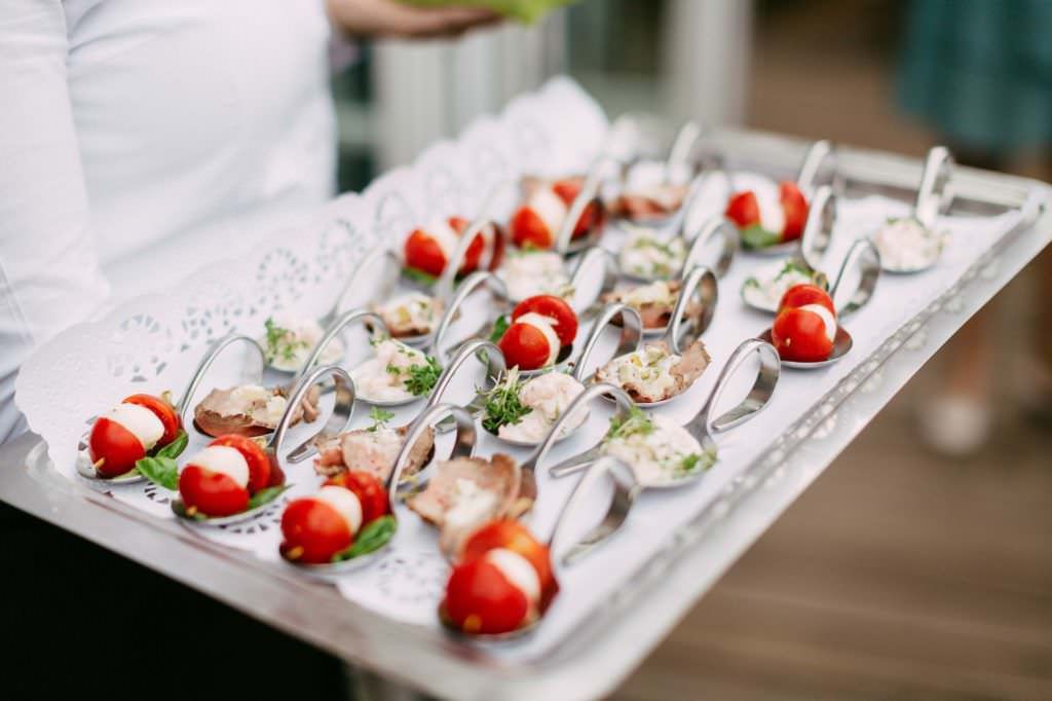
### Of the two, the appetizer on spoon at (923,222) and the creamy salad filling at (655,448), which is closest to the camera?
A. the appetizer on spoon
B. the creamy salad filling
B

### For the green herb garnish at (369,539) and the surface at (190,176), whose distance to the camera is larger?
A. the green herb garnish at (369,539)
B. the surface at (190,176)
B

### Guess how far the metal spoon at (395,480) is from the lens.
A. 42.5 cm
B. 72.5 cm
B

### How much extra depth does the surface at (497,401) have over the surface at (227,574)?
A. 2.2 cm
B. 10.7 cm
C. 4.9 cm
B

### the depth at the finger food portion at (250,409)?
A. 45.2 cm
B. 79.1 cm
B

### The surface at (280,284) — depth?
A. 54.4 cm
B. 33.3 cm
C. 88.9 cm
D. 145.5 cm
C

